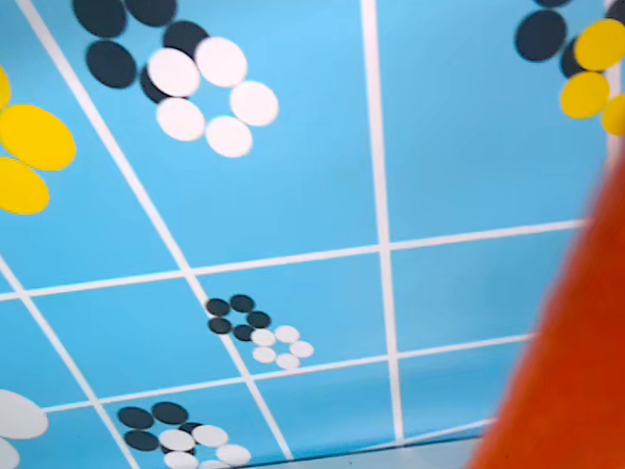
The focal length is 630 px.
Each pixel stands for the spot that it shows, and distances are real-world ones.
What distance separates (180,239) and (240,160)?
2.40 inches

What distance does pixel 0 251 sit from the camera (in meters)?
0.355

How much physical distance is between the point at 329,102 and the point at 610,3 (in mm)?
119

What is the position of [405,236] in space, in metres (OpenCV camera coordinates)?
(0.051, 0.002, 0.330)

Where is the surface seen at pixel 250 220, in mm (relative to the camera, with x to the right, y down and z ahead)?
(-29, -6, 330)

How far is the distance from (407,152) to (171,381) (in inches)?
8.76

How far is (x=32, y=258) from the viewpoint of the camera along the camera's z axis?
1.168 feet

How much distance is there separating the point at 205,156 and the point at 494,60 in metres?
0.137

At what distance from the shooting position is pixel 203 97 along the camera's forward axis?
0.945 feet

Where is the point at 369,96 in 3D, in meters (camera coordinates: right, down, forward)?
(0.027, -0.056, 0.282)

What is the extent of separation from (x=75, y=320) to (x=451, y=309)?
22.4cm

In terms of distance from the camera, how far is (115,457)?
18.84 inches

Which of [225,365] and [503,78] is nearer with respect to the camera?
[503,78]

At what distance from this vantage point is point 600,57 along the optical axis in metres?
0.262

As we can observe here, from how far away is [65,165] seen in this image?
0.316 metres

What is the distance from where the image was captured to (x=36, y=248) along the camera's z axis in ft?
1.154

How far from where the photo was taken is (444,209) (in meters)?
0.317

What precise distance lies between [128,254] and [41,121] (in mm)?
80

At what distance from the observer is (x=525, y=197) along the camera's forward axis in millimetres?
309
